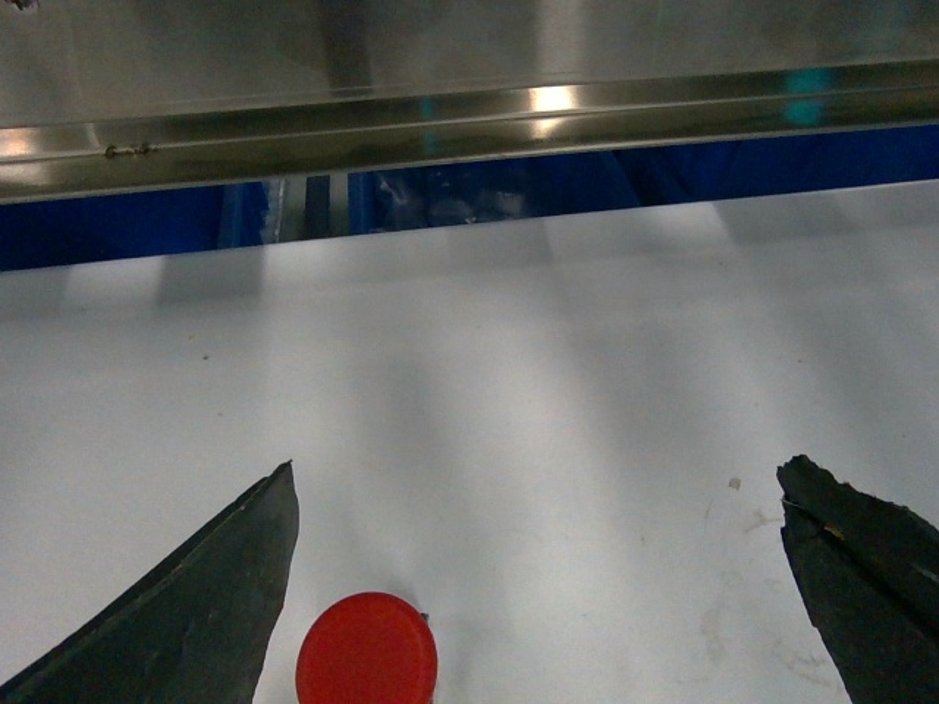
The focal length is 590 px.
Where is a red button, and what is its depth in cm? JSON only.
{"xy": [367, 651], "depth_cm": 15.4}
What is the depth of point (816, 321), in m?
0.310
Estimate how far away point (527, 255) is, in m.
0.330
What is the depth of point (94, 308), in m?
0.307
